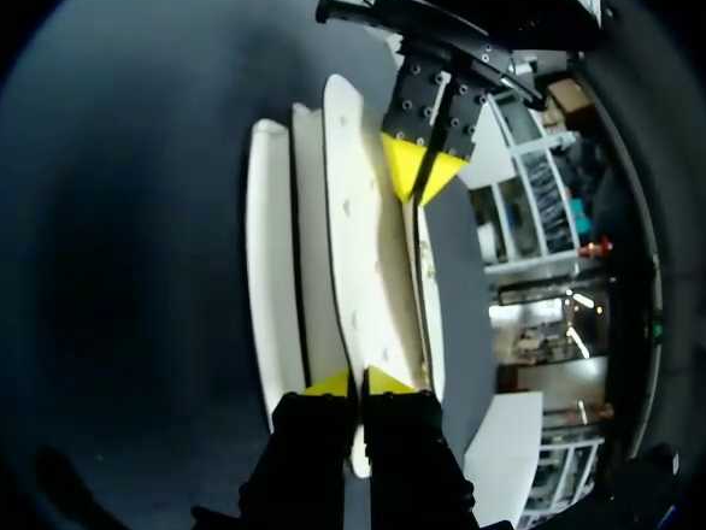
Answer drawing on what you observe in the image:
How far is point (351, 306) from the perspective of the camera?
10.7 centimetres

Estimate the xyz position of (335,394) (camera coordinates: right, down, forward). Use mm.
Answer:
(-7, 48, 86)

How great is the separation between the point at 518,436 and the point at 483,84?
1.855ft

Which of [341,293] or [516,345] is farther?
[516,345]

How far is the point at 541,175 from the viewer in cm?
197.1

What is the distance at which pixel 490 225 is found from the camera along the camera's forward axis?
2276 mm

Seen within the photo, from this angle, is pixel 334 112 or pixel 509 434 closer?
pixel 334 112

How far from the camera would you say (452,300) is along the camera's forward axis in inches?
14.61

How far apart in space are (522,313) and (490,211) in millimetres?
2162

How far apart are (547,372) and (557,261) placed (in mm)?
2598

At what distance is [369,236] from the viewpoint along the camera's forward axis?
12.7 centimetres

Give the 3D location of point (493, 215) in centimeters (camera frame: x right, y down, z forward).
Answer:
(157.0, -57.2, 253.3)

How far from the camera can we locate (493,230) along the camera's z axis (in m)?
2.269

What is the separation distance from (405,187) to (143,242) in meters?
0.151

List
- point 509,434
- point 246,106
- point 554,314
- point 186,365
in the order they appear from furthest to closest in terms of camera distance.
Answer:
1. point 554,314
2. point 509,434
3. point 246,106
4. point 186,365

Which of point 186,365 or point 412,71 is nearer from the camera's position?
point 186,365

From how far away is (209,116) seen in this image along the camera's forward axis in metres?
0.122

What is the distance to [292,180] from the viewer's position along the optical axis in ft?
0.514

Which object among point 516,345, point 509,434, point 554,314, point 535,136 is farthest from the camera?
point 516,345

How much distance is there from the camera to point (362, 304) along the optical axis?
0.114m

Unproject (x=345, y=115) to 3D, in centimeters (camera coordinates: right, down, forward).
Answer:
(-0.5, -8.3, 12.4)

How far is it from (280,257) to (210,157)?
0.243ft

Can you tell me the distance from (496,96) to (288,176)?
13.018 feet
